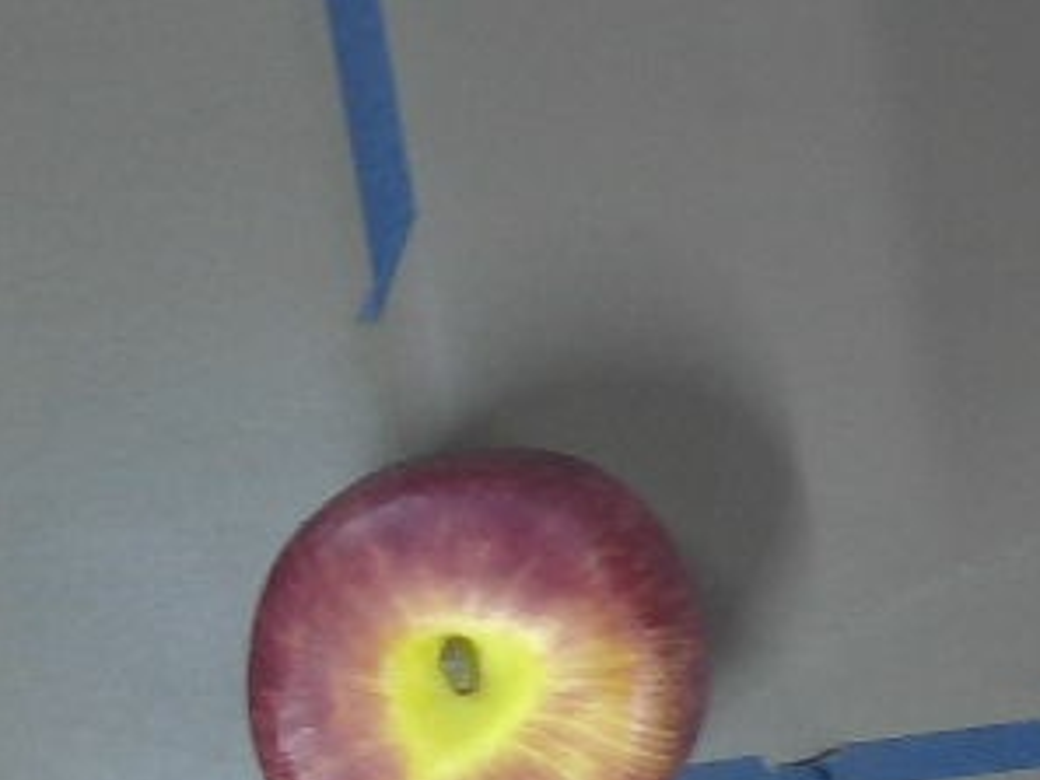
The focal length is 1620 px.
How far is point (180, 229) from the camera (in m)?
0.297
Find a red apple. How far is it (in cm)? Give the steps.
Position in the image: (477, 659)
Endpoints: (250, 675), (705, 675)
Apparent size = 705 - 250 = 455 px
True size ≈ 7.1 cm
Depth = focal length × true size / apparent size = 1620 × 7.1 / 455 = 25.3 cm
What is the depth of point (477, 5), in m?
0.290
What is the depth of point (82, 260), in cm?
29.8
